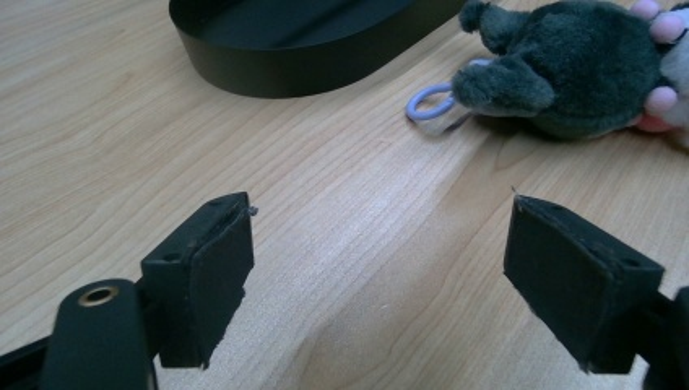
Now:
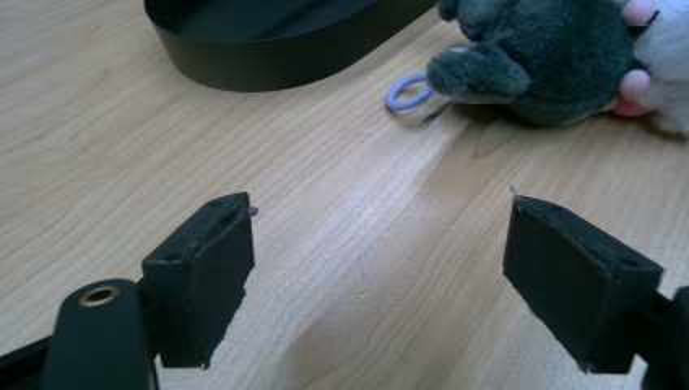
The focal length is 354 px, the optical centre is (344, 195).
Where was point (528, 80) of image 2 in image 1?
[554, 94]
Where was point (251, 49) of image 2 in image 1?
[274, 56]
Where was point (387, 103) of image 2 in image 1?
[407, 113]
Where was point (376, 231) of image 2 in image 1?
[397, 241]
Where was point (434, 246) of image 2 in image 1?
[456, 258]
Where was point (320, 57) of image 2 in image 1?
[342, 66]
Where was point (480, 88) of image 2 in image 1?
[504, 101]
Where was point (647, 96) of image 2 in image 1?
[673, 113]
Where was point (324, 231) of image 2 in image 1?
[345, 240]
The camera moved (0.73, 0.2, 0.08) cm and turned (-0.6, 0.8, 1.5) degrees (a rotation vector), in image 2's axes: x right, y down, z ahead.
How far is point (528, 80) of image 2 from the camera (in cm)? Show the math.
Match in image 1: (554, 94)
Lens distortion: small
Corrected for the turn = (554, 94) rotated by (0.6, -0.8, -1.5) degrees = (545, 85)
Parallax in x = 545 - 528 = 17 px
Pixels from centre = 545 - 344 = 201 px
Depth = (focal length * move right - pixels from centre * move ahead) / parallax = (354 * 0.73 - 201 * 0.08) / 17 = (258.42 - 16.08) / 17 = 242.34 / 17 = 14.3 cm
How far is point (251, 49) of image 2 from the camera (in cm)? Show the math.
Match in image 1: (274, 56)
Lens distortion: small
Corrected for the turn = (274, 56) rotated by (0.6, -0.8, -1.5) degrees = (265, 53)
Parallax in x = 265 - 251 = 14 px
Pixels from centre = 265 - 344 = -79 px
Depth = (focal length * move right - pixels from centre * move ahead) / parallax = (354 * 0.73 - (-79) * 0.08) / 14 = (258.42 - (-6.32)) / 14 = 264.74 / 14 = 18.9 cm
